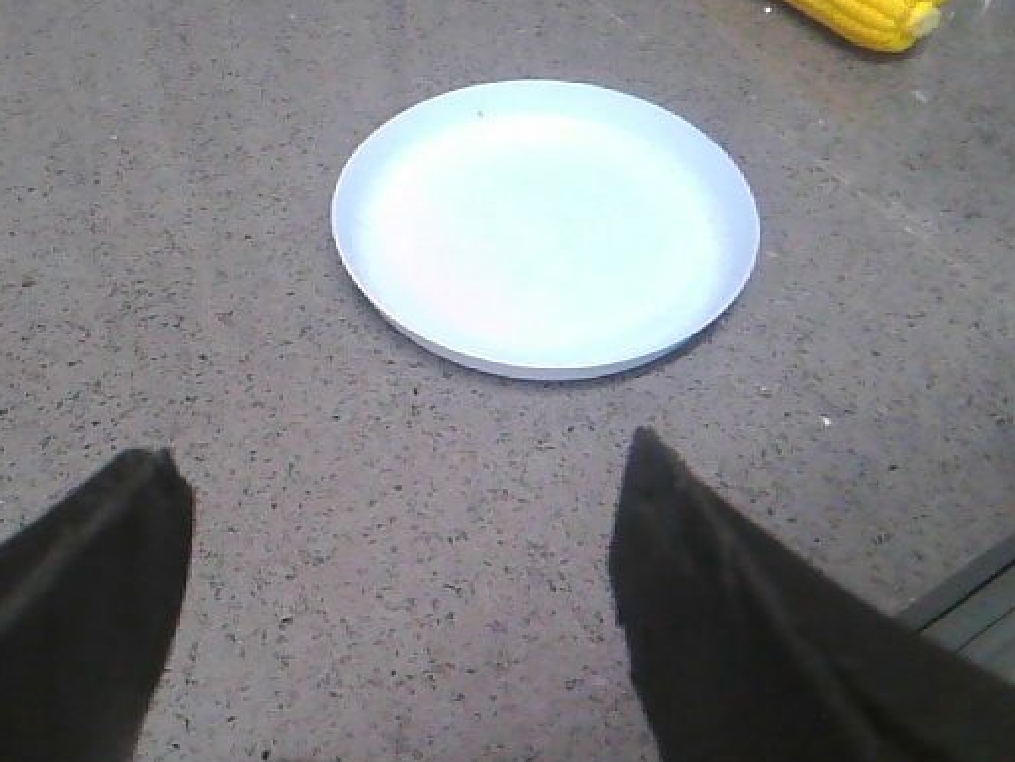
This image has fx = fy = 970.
Question: Before I pick it up, is the plate at (549, 230) wider than 7 centimetres? (yes/no)
Answer: yes

Question: What's the depth to the plate at (549, 230)? (Unit: centimeters)
Answer: 43.3 centimetres

